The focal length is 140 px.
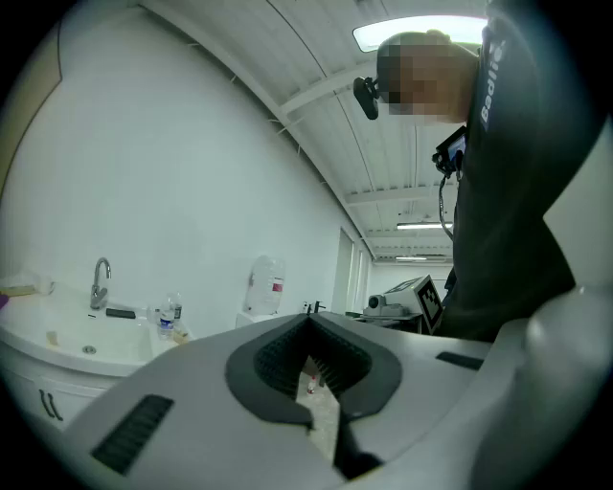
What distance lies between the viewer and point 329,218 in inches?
98.54

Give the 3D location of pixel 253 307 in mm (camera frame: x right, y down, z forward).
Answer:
(-418, 495, 1052)

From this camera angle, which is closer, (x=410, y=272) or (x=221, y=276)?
(x=221, y=276)

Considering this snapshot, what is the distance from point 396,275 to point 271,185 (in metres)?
4.838

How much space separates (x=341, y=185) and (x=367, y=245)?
254.6 centimetres

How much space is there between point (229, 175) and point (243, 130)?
519 mm

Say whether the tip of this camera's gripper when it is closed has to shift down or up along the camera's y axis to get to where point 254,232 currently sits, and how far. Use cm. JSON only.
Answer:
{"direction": "up", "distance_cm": 16.7}

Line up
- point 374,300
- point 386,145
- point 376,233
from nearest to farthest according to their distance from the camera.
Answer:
point 374,300 < point 386,145 < point 376,233

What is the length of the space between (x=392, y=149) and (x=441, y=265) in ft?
15.265

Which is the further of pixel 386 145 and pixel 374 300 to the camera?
pixel 386 145

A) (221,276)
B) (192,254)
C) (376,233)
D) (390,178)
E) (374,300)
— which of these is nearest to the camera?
(374,300)

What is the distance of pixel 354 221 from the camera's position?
11.147 ft

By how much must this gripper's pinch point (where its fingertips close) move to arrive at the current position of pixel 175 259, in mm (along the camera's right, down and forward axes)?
(-792, 35, 583)

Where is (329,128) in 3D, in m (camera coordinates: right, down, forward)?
(0.302, -1.496, 1.547)

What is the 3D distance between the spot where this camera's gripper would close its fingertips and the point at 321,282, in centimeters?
214.2

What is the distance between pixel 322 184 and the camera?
2363 mm

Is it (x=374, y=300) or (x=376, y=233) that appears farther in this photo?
(x=376, y=233)

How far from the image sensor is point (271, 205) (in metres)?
1.388

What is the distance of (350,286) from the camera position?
11.722 ft

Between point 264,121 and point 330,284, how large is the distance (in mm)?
2542

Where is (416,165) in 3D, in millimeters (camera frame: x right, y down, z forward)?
(1660, -1216, 1713)

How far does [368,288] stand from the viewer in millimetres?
4650

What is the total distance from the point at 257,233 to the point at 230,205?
33.1 cm

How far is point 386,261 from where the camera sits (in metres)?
4.634

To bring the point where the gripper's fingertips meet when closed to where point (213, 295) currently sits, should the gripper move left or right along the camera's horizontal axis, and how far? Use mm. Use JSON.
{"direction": "left", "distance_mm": 658}

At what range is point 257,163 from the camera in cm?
122.9

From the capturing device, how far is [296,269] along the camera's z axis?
1.682 meters
